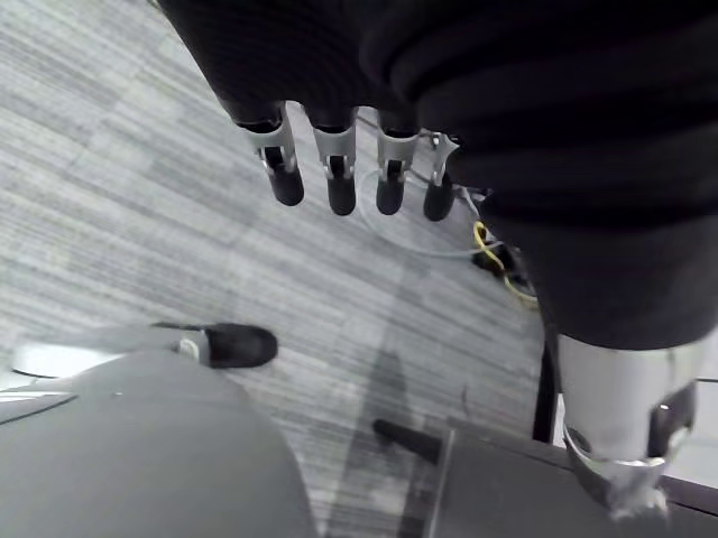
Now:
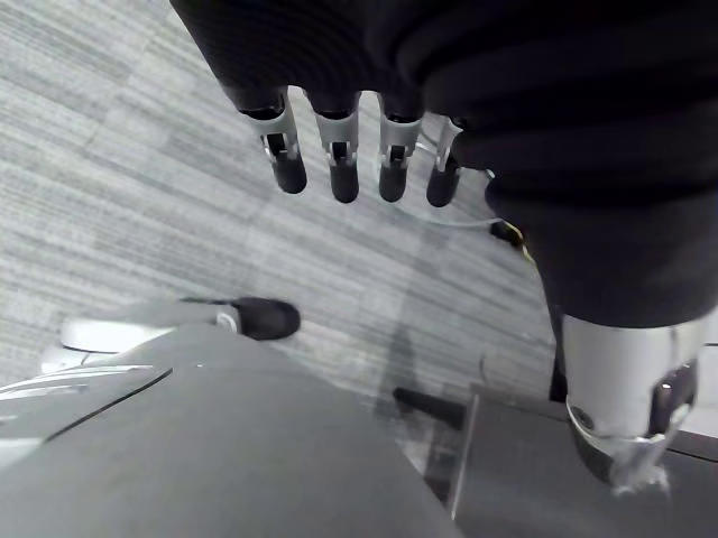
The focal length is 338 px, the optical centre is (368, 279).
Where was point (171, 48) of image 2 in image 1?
[161, 78]
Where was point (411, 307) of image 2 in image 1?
[393, 336]
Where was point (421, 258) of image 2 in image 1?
[404, 286]
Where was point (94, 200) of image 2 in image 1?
[71, 221]
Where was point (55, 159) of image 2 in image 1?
[35, 180]
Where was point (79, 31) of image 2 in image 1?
[69, 58]
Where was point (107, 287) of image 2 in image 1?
[77, 310]
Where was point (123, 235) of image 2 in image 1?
[99, 258]
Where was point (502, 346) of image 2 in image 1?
[484, 377]
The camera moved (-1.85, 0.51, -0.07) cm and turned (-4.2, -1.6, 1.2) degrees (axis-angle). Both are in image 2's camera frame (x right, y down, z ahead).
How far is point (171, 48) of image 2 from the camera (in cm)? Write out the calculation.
Same point in image 1: (161, 78)
Lens distortion: small
Corrected for the turn = (161, 78) rotated by (4.2, 1.6, -1.2) degrees = (160, 51)
Parallax in x = 160 - 171 = -11 px
Pixels from centre = 160 - 368 = -208 px
Depth = (focal length * move right - pixels from centre * move ahead) / parallax = (338 * (-1.85) - (-208) * (-0.07)) / (-11) = (-625.3 - 14.56) / (-11) = -639.86 / (-11) = 58.2 cm
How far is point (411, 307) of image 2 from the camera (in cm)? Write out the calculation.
Same point in image 1: (393, 336)
Lens distortion: small
Corrected for the turn = (393, 336) rotated by (4.2, 1.6, -1.2) degrees = (403, 310)
Parallax in x = 403 - 411 = -8 px, too small to triangulate
Depth by eye ≈ 72.8 cm
